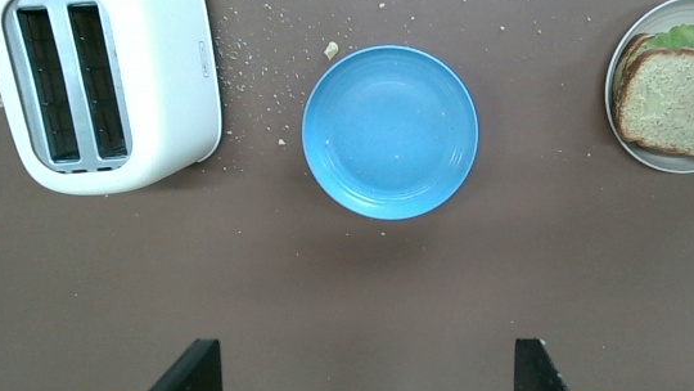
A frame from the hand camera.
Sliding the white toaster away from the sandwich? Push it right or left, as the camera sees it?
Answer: left
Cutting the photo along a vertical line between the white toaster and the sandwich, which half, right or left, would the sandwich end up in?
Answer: right
